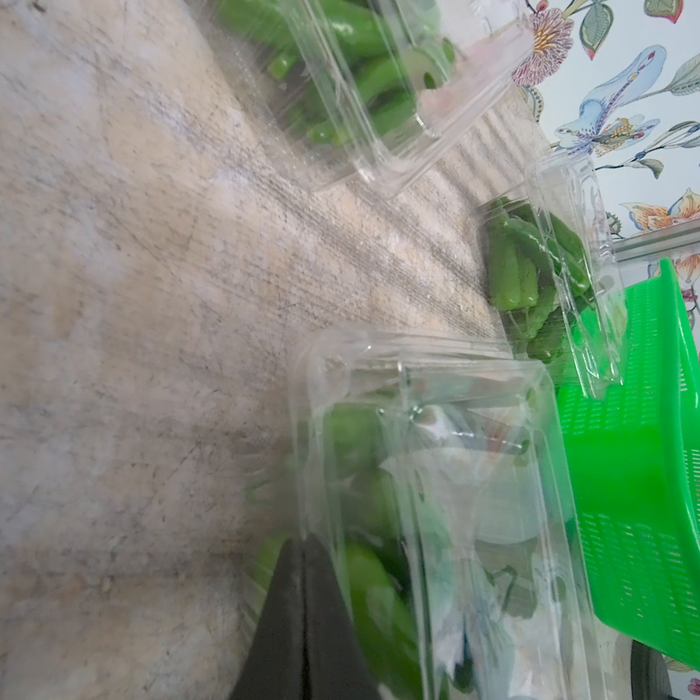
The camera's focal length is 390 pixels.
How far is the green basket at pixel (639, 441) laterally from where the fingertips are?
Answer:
24.2 cm to the right
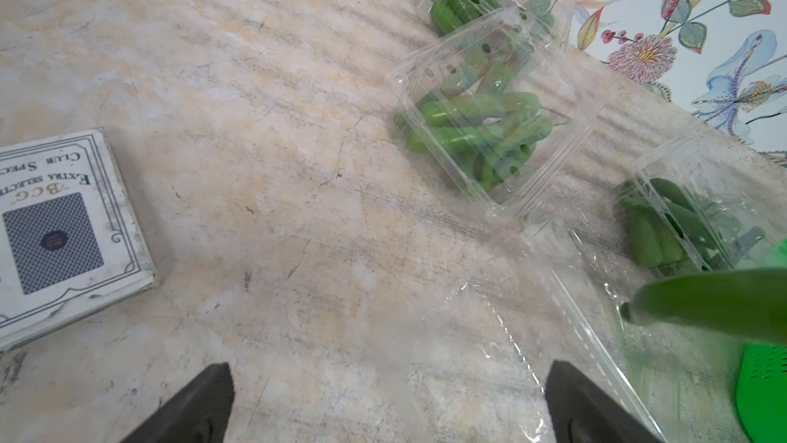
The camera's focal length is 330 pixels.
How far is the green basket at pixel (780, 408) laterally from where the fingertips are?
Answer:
32.5 cm to the right
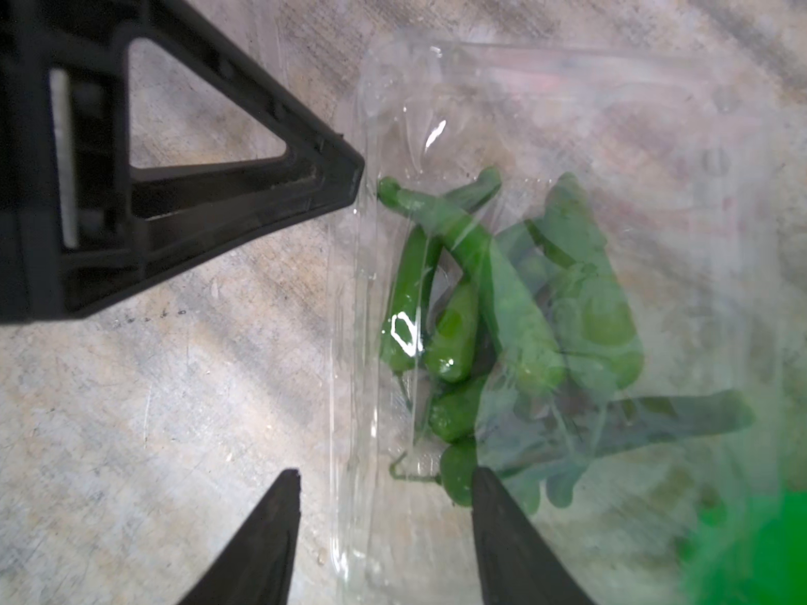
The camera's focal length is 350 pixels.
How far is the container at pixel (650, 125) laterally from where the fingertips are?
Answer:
13.7 cm to the right
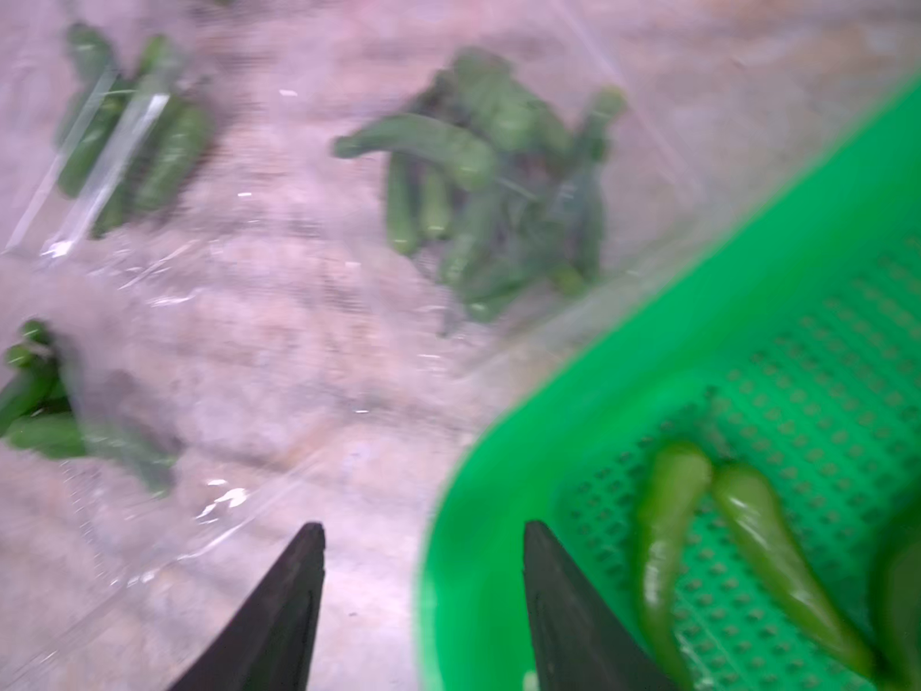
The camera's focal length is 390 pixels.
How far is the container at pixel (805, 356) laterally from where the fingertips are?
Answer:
16.1 cm to the right
